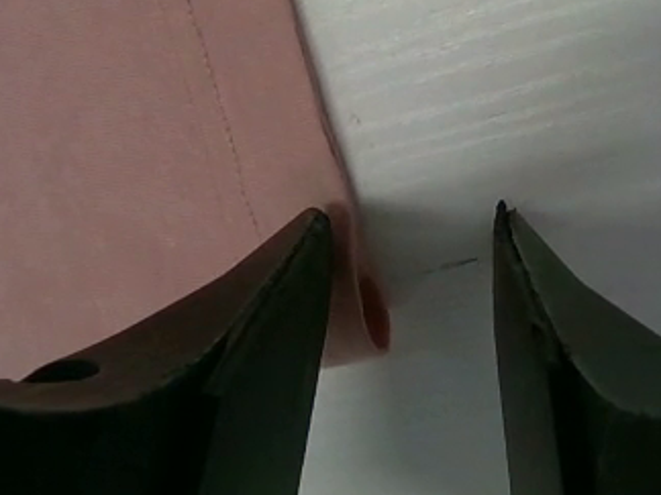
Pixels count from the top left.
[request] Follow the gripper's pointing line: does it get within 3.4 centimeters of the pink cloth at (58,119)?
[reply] no
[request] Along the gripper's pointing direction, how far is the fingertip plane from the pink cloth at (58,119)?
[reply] 2.4 centimeters
